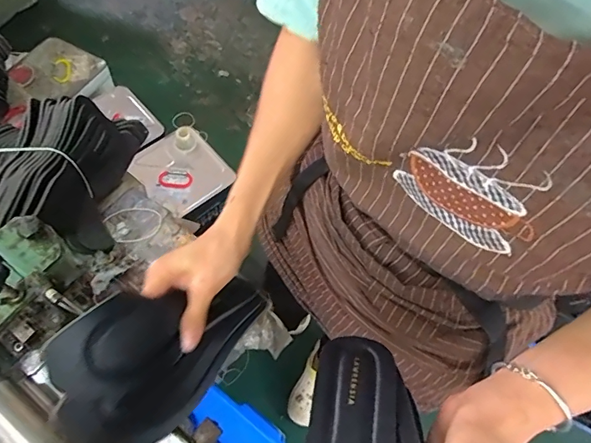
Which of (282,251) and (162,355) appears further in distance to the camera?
(282,251)

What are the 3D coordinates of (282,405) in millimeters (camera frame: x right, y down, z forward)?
(-39, 516, 1212)

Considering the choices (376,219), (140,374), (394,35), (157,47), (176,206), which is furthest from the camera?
(157,47)

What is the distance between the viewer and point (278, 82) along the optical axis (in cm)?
39.5

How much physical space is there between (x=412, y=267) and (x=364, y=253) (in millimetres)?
43

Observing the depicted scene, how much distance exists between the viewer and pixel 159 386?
34.8 centimetres

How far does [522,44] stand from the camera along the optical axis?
0.15 m

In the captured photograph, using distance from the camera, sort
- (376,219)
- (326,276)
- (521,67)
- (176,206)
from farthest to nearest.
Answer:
1. (176,206)
2. (326,276)
3. (376,219)
4. (521,67)

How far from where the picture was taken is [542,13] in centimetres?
18.1

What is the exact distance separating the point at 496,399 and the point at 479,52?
0.723 ft

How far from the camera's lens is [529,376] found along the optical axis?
28.6 cm

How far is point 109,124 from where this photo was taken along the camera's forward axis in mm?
653

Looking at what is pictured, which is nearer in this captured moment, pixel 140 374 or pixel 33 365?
pixel 140 374

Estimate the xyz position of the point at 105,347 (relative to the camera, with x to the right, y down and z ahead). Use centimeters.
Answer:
(-13.9, 9.2, 30.8)

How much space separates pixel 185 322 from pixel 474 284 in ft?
0.77

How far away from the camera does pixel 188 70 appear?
5.842ft

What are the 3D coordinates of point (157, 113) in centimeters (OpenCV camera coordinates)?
(-53.5, -41.5, 163.7)

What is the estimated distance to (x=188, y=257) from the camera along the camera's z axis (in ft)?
1.21

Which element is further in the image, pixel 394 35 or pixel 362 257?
pixel 362 257

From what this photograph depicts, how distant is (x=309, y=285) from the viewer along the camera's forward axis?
0.57 meters

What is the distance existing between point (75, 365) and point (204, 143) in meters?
0.96

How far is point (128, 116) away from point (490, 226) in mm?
1185

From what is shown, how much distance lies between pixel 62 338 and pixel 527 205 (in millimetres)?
295
